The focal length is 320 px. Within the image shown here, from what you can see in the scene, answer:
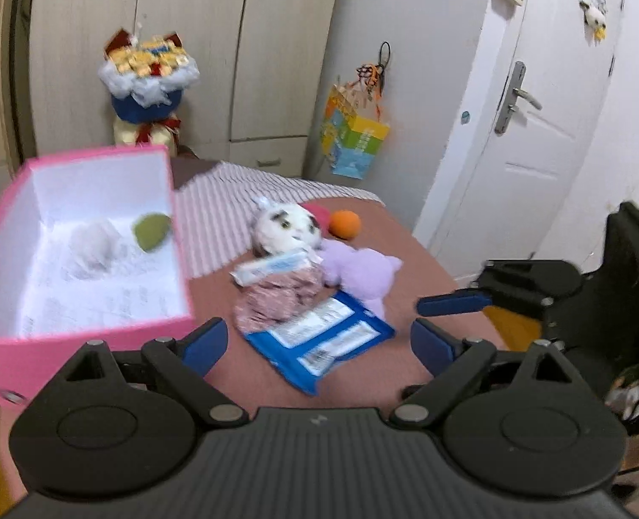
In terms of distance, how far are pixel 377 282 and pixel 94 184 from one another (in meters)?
0.380

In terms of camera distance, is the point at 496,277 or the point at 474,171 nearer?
the point at 496,277

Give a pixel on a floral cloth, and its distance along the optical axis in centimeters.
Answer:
[271,298], 28.8 centimeters

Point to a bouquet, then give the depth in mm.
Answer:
(148, 80), 557 mm

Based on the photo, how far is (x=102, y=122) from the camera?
2.452 feet

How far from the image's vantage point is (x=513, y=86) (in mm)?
624

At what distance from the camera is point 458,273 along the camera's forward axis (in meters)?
1.118

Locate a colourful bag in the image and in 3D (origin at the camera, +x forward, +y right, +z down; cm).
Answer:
(352, 143), at (83.6, 9.1, -32.1)

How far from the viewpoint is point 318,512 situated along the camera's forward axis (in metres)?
0.036

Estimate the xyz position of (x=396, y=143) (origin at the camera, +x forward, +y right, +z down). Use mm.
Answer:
(833, 220, -327)

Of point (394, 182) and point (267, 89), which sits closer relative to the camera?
point (394, 182)

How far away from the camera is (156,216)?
351 mm

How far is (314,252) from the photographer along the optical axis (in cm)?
34.6

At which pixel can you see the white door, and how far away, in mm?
(525, 156), 836 mm

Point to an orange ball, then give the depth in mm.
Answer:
(344,224), 438 mm

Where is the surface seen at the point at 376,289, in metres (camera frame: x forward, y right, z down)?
(0.348, 0.063, 0.034)

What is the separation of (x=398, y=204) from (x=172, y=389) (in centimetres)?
87.5

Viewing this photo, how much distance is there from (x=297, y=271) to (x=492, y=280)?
0.565 ft

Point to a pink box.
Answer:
[45,354]

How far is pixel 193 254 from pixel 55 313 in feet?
0.611

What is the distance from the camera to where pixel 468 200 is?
856mm

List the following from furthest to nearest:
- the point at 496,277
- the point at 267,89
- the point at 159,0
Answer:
the point at 267,89 > the point at 159,0 > the point at 496,277

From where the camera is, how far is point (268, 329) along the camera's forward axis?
0.286 m
